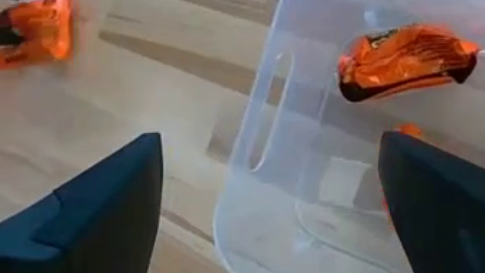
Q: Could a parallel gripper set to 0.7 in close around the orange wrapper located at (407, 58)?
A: no
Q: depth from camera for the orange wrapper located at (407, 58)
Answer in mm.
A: Measured from the camera, the orange wrapper located at (407, 58) is 232 mm away.
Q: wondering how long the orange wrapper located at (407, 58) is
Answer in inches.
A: Based on the photo, the length of the orange wrapper located at (407, 58) is estimated at 2.5 in.
